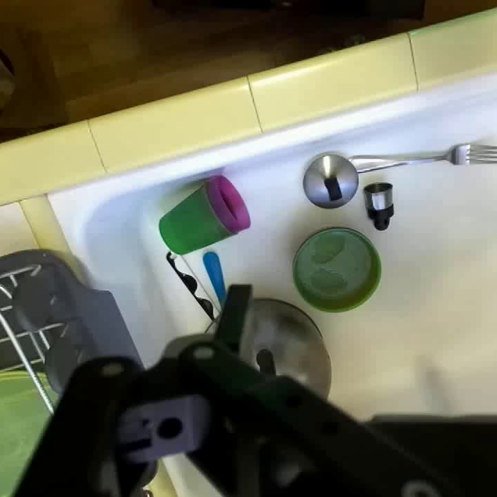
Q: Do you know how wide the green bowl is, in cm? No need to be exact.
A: 12
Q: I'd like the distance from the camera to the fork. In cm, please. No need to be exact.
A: 67
